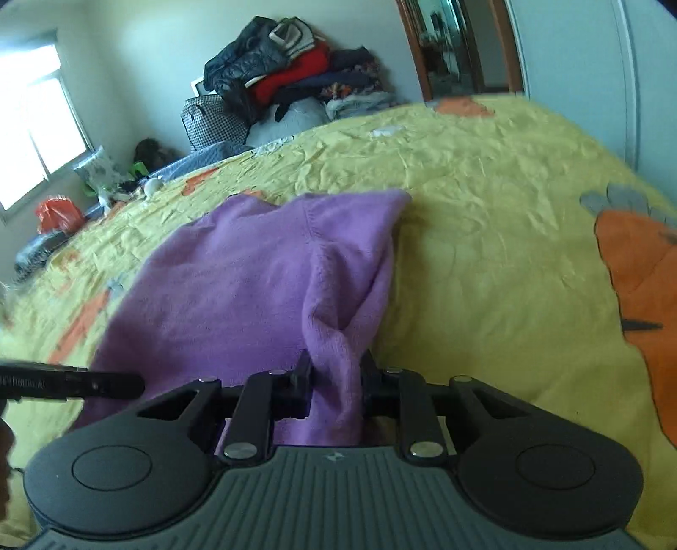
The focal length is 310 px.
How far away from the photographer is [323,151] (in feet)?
1.585

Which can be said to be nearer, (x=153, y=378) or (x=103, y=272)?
(x=153, y=378)

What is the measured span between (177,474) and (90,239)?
0.935 meters

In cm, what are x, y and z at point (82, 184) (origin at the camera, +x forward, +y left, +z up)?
(190.5, 211.4, 82.8)

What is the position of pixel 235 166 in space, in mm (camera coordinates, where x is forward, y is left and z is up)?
(628, 219, 255)

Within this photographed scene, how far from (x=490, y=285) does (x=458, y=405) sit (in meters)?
0.112

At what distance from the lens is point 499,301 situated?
157mm

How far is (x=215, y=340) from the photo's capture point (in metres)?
0.170

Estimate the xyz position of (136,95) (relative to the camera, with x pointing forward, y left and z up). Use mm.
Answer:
(2218, 1944, 1839)

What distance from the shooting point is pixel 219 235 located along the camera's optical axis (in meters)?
0.270

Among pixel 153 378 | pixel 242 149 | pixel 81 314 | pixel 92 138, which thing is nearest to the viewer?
pixel 153 378

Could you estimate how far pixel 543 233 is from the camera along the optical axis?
0.183 meters

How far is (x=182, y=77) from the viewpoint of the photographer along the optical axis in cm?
210.6

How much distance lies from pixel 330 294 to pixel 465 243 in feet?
0.371

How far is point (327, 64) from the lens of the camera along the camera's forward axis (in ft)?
5.328

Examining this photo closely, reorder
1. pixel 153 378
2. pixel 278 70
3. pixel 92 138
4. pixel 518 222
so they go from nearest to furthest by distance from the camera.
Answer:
pixel 153 378 → pixel 518 222 → pixel 278 70 → pixel 92 138

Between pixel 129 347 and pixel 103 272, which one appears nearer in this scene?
pixel 129 347

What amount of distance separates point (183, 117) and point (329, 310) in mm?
2208

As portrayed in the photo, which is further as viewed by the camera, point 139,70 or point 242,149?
point 139,70

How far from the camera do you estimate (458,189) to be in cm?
26.1

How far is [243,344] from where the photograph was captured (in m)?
0.162

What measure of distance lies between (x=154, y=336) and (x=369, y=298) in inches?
5.57

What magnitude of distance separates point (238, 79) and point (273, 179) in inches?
67.96
